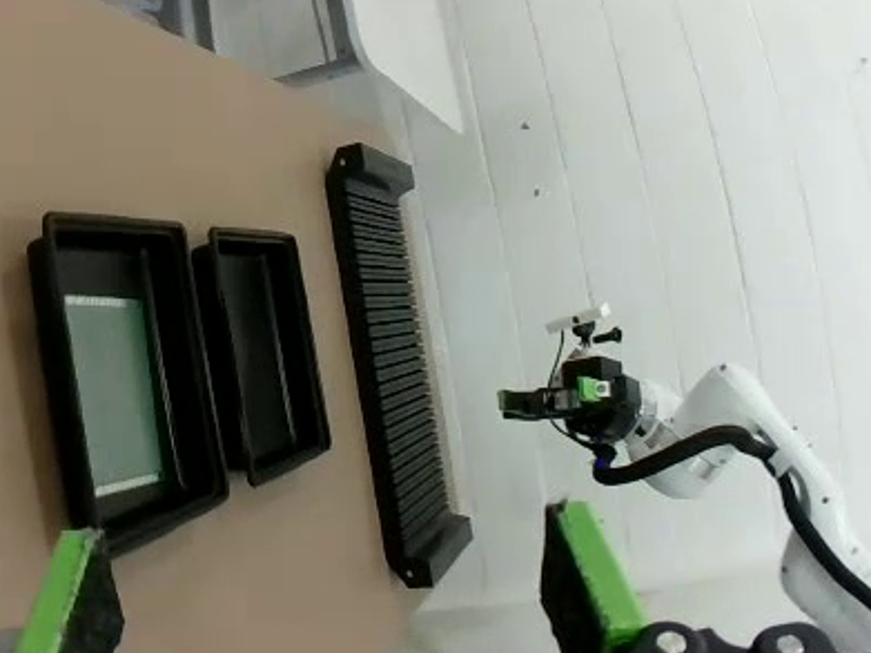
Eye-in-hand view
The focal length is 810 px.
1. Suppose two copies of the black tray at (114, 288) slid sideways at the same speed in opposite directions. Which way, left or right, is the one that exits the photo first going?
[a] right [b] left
[b]
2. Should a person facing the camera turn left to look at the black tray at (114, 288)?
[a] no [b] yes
[a]
